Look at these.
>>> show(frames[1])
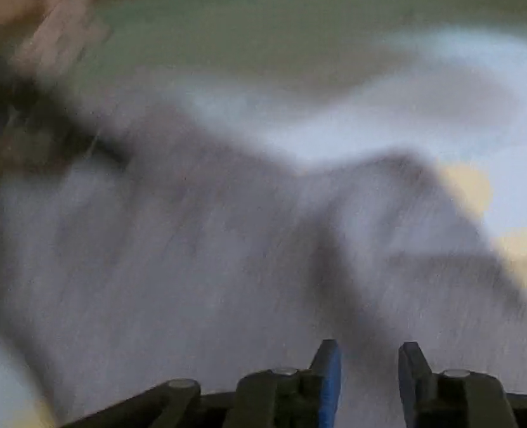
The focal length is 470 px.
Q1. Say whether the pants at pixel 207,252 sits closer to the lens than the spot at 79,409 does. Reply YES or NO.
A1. NO

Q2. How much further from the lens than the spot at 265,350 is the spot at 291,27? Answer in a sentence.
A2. Taking the spot at 265,350 as the reference, the spot at 291,27 is farther away by 14.2in.

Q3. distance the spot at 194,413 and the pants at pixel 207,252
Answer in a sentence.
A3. The pants at pixel 207,252 lie at a distance from the spot at 194,413 of about 6.3in.

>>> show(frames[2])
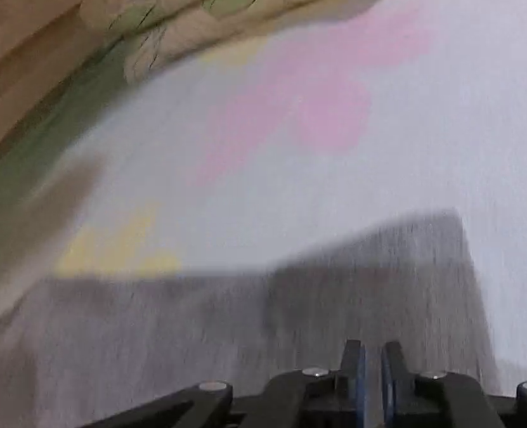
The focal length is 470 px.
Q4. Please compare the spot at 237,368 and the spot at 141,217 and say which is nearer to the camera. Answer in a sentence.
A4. Of the two, the spot at 237,368 and the spot at 141,217, the one nearest the camera is the spot at 237,368.

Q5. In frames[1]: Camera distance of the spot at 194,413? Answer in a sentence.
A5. The spot at 194,413 appears at a camera distance of 3.3in.

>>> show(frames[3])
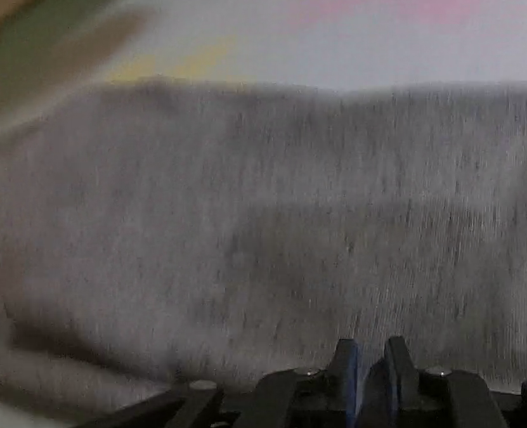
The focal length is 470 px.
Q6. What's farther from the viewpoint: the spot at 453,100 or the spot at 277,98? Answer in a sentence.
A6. Depth comparison of the spot at 453,100 and the spot at 277,98: the farther is the spot at 277,98.

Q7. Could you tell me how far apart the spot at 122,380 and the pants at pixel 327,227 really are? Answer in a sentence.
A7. In the real scene, the spot at 122,380 and the pants at pixel 327,227 are separated by 4.0in, point to point.

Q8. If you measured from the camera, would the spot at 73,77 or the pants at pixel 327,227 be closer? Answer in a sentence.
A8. For the spot at 73,77 versus the pants at pixel 327,227, closer to the camera is the pants at pixel 327,227.

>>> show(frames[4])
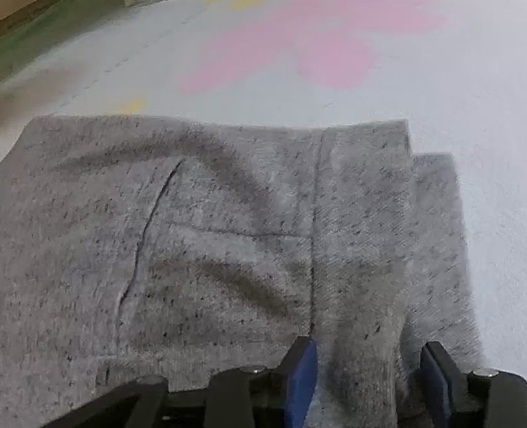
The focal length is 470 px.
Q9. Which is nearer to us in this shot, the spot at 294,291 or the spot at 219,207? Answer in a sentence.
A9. Checking the spot at 294,291 against the spot at 219,207, the one with less depth is the spot at 294,291.

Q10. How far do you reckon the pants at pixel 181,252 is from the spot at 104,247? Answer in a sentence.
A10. The distance separating the pants at pixel 181,252 and the spot at 104,247 is roughly 1.5in.

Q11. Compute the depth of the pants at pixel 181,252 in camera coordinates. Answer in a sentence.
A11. Relative to the camera, the pants at pixel 181,252 sit at a depth of 7.0in.

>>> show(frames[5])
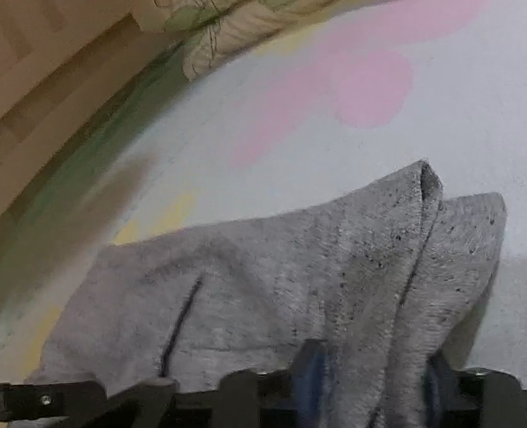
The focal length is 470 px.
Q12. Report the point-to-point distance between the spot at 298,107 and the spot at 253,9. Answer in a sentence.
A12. Taking depth into account, the spot at 298,107 and the spot at 253,9 are 15.9in apart.

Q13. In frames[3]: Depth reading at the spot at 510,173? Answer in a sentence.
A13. The z-distance from the camera to the spot at 510,173 is 7.1in.

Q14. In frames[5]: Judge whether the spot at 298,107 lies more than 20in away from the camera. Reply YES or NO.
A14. NO

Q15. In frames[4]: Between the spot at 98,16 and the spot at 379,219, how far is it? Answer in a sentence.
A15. The straight-line distance between the spot at 379,219 and the spot at 98,16 is 32.5in.

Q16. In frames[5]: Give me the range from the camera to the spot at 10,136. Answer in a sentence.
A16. The camera sees the spot at 10,136 at a depth of 36.1in.

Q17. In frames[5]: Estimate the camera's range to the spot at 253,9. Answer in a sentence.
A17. The scene depth at the spot at 253,9 is 28.8in.

